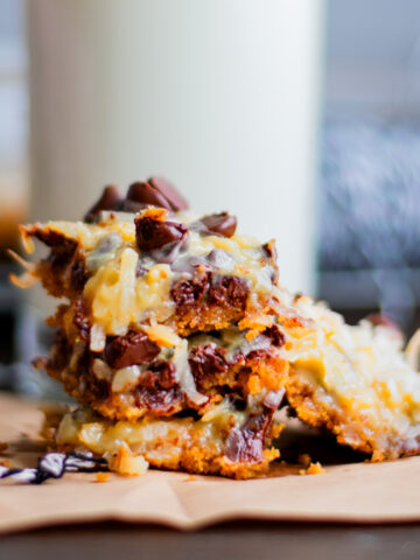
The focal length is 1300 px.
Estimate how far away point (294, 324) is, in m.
0.282
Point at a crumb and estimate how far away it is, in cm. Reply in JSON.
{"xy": [128, 463], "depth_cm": 26.8}
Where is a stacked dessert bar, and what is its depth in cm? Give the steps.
Pixel: (165, 334)
Edges: (104, 191), (228, 474)
Span in the image = √((228 - 104)² + (474 - 191)²) = 309 px
True span ≈ 6.6 cm
Depth = focal length · true span / span in the image = 1300 · 6.6 / 309 = 27.8 cm
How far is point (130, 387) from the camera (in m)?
0.271
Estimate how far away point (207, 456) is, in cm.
27.8
